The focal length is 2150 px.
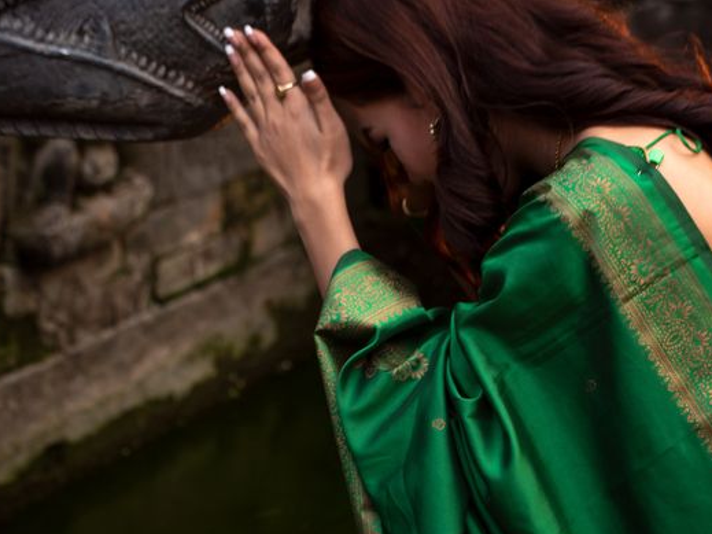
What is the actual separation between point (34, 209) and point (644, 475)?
3578 mm

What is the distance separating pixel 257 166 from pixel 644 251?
171 inches

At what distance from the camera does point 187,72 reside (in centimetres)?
272

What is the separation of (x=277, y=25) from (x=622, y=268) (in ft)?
1.76

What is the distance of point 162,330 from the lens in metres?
6.47

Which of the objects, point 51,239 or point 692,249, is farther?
point 51,239

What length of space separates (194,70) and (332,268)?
1.00ft

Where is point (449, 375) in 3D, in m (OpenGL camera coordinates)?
(0.11, -0.13, -2.55)

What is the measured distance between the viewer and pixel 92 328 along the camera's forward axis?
6164 mm

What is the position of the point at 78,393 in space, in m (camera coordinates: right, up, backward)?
(-0.79, -0.36, -6.11)

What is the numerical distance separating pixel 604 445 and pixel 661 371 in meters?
0.11

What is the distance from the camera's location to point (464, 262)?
2.76 m

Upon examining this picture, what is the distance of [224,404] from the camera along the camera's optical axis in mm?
6705

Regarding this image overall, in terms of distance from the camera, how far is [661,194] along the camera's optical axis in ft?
8.40

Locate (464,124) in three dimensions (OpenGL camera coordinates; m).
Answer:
(0.13, 0.17, -2.60)

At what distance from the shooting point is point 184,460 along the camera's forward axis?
627 cm

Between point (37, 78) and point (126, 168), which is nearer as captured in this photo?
point (37, 78)

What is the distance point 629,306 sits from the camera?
251 centimetres

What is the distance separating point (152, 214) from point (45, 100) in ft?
11.9

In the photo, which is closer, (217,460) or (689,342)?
(689,342)

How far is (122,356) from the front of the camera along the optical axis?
20.6 ft
